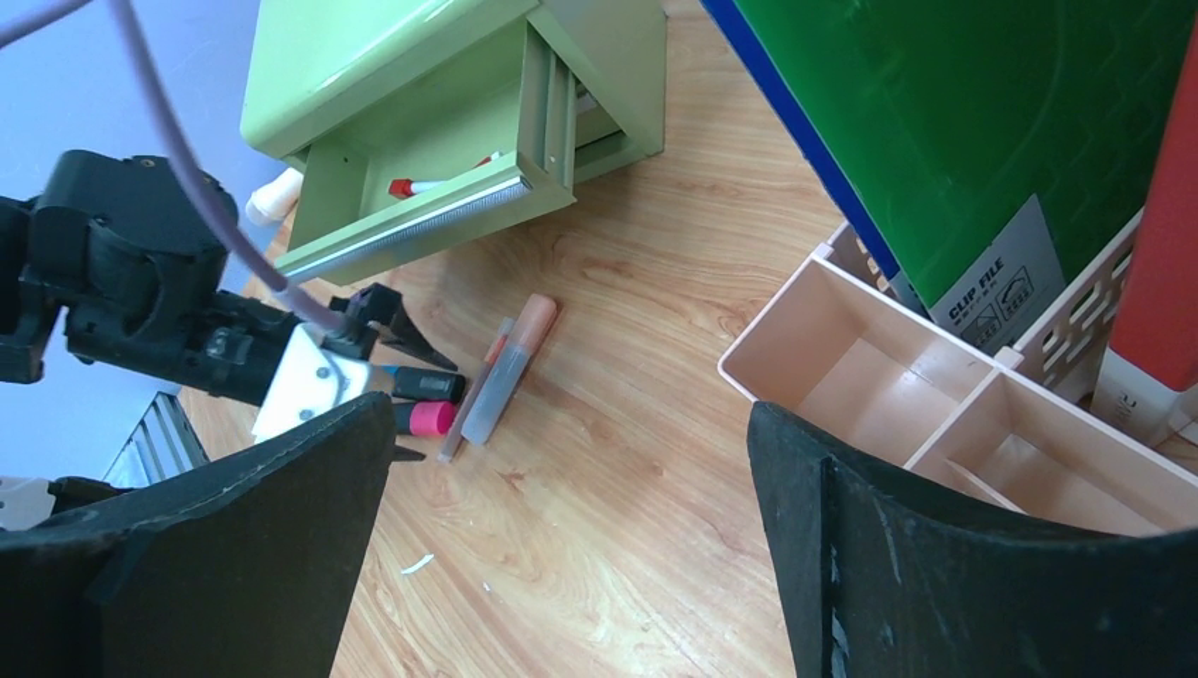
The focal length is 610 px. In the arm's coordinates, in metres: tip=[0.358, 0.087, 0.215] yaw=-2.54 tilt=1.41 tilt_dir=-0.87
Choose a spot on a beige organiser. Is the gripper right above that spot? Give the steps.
Beige organiser: pixel (904, 383)
Going straight down, the gripper lands at: (798, 538)
Gap right in the picture ≈ 0.065 m
Gap up in the picture ≈ 0.066 m
Picture right, in the arm's axes = (cos(yaw), sin(yaw)) = (cos(-2.54), sin(-2.54)) = (-0.824, -0.566)
Picture up, in the arm's axes = (-sin(yaw), cos(yaw)) = (0.566, -0.824)
Move = gap right × picture right + gap up × picture up = 0.065 × (-0.824, -0.566) + 0.066 × (0.566, -0.824) = (-0.016, -0.091) m
Goal = tip + move = (0.358, 0.087) + (-0.016, -0.091) = (0.342, -0.004) m
Distance to move = √((-0.016)² + (-0.091)²) = 0.092 m
Lined up (within 0.02 m)? 0.092 ≥ 0.02, so no
